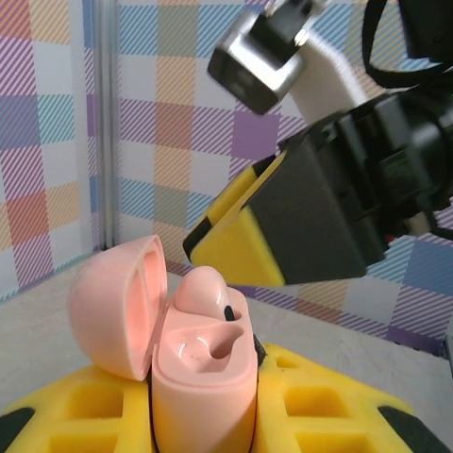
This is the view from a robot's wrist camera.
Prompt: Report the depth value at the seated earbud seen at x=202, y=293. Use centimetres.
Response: 9.3 cm.

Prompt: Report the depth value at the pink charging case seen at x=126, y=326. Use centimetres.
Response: 7.5 cm.

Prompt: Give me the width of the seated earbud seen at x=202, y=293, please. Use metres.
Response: 0.013 m.

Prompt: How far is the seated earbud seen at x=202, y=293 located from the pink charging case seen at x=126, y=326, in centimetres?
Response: 2.4 cm.

